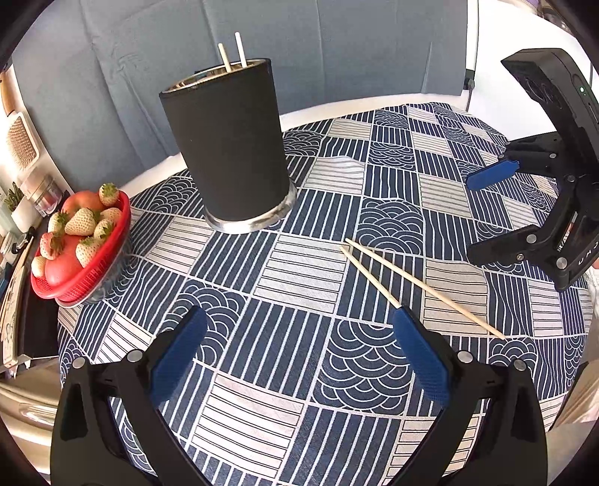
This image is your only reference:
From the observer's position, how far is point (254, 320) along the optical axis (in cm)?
18.3

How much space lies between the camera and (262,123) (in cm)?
17.6

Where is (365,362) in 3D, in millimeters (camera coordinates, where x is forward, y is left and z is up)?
(153, -51, -90)

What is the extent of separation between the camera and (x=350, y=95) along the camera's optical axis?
17.40 inches

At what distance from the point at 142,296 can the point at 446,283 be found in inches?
12.16

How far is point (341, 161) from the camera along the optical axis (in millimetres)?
302

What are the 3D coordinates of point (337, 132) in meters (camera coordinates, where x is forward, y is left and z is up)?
(0.363, -0.067, 0.193)

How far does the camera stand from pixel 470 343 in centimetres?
14.4

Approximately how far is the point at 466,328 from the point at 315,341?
5.31 inches

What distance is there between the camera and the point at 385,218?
0.235 m

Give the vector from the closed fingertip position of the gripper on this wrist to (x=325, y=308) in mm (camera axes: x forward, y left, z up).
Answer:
(53, -22, -19)

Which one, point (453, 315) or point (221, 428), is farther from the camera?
point (453, 315)

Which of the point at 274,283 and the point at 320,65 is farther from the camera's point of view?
the point at 320,65

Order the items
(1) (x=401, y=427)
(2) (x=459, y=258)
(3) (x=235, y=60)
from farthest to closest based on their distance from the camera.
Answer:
(3) (x=235, y=60)
(2) (x=459, y=258)
(1) (x=401, y=427)

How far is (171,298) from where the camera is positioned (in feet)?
0.658

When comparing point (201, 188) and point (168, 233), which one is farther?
point (168, 233)

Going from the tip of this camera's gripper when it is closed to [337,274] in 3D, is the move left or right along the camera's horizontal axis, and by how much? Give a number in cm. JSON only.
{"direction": "right", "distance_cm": 3.5}

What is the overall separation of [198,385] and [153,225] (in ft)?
0.715

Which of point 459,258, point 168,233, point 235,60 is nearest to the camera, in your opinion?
point 459,258

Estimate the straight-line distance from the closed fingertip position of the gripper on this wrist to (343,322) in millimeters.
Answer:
64

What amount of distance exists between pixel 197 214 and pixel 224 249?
77 millimetres

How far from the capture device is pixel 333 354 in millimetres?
160

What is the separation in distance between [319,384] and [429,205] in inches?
8.93

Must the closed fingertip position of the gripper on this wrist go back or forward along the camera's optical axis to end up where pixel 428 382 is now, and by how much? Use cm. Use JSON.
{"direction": "back", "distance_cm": 6.3}

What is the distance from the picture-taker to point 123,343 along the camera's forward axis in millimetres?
170

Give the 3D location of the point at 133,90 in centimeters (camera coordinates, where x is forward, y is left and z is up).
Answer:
(24.7, 27.8, 25.8)

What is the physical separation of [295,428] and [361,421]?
4.8 cm
